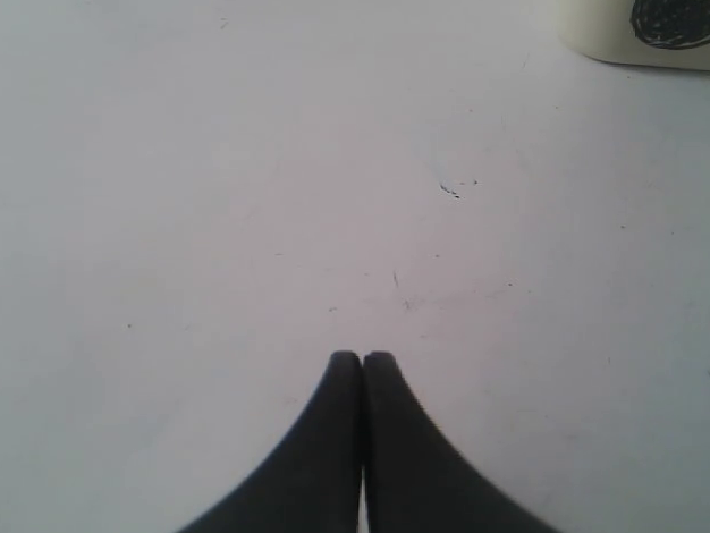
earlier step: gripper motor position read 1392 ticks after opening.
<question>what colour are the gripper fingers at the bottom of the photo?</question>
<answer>the gripper fingers are black.</answer>
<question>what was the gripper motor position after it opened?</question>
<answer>it read 1392 ticks after opening.</answer>
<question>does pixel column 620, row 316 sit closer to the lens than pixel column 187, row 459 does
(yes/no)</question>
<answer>No.</answer>
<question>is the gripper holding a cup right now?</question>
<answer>no, it isn't holding anything</answer>
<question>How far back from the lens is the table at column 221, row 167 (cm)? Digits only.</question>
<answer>33</answer>
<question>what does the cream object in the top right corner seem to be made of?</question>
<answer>probably plastic</answer>
